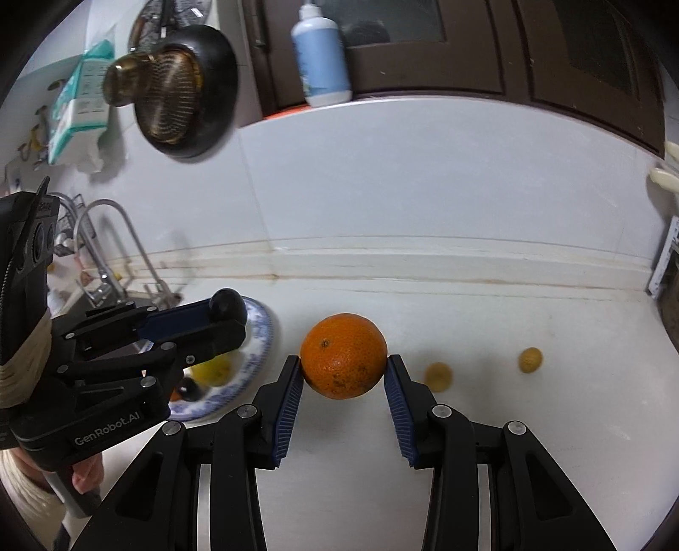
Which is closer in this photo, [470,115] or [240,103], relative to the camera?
[470,115]

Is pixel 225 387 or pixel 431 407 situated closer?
pixel 431 407

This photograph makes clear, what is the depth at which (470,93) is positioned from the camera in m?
0.249

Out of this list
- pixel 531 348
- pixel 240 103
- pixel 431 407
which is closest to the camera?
pixel 431 407

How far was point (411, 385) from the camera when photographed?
0.094 metres

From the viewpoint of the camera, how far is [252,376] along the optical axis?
26.1 cm

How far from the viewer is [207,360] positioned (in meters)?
0.132

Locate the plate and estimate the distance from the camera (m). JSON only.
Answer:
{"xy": [265, 334], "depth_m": 0.312}

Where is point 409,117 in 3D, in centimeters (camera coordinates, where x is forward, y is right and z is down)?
(24.7, 7.7, -20.2)

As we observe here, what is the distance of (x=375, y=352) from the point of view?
0.366 ft

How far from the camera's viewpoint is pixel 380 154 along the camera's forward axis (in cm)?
28.6

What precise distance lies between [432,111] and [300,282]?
1.023 feet

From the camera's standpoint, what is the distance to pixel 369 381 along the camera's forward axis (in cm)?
11.0

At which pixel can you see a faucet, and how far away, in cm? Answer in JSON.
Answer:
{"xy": [133, 232], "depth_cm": 34.3}

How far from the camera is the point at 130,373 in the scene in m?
0.081

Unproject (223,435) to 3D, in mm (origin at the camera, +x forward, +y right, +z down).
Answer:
(64, -36, 43)

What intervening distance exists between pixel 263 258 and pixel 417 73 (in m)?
0.376

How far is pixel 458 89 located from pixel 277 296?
0.409 meters

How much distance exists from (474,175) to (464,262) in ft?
0.395
